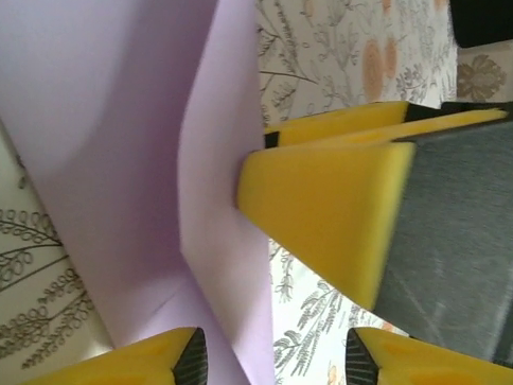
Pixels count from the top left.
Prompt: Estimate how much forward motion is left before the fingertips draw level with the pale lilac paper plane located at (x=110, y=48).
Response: 2.8 cm

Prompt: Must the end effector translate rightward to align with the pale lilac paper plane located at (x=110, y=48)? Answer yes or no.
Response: no

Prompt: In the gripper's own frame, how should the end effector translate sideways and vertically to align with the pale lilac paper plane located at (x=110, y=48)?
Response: left: 3.7 cm; up: 6.1 cm

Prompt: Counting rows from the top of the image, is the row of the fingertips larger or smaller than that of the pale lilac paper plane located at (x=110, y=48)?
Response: larger

